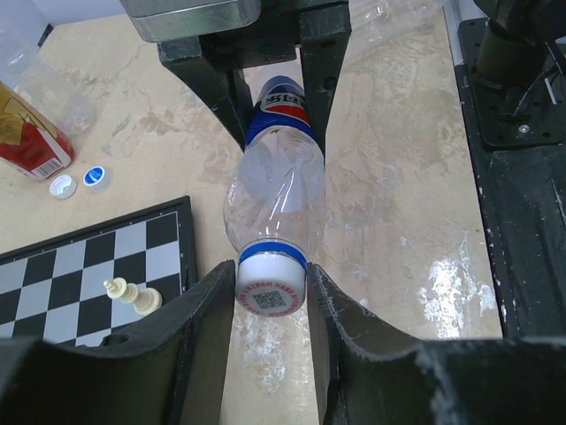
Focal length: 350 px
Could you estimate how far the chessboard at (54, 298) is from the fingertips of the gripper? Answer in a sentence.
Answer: The Euclidean distance from the gripper fingertips to the chessboard at (54, 298) is 307 millimeters.
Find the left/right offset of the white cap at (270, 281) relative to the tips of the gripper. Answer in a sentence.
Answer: To be in line with the white cap at (270, 281), the fingertips should slide 1 millimeter right.
